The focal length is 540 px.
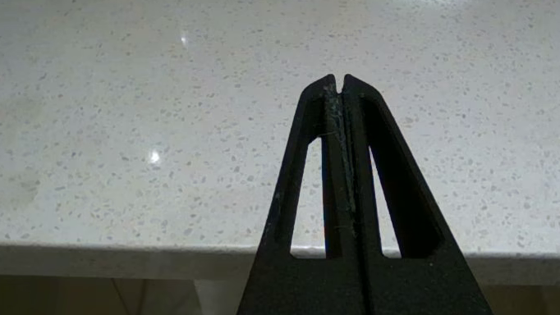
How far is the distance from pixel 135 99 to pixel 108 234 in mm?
104

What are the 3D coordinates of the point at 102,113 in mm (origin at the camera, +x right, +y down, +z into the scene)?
(-117, -29, 354)

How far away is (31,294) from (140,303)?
1.877ft

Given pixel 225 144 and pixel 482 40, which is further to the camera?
pixel 482 40

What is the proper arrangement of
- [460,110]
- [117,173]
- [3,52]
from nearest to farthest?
[117,173] < [460,110] < [3,52]

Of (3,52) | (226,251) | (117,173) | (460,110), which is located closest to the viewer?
(226,251)

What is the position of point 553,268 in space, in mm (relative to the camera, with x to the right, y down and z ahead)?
(152, 62, 295)

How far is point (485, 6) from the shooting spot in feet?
1.43

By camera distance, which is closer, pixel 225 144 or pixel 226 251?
pixel 226 251

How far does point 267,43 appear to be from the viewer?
1.316ft

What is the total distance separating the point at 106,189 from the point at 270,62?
14.8 centimetres

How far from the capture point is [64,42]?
39.9 centimetres

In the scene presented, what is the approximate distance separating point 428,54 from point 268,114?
13.5 cm

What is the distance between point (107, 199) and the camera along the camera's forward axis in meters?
0.31

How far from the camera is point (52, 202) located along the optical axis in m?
0.31

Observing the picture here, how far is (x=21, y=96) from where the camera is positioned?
0.36 m

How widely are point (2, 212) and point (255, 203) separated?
0.469 feet

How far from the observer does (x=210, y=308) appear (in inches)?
46.41

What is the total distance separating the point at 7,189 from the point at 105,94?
8.8 cm

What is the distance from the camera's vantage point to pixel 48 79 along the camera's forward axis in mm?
373

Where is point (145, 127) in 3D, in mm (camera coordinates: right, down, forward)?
(-86, -19, 346)

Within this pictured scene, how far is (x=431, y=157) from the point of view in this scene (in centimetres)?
33.1

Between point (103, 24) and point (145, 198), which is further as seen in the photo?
point (103, 24)
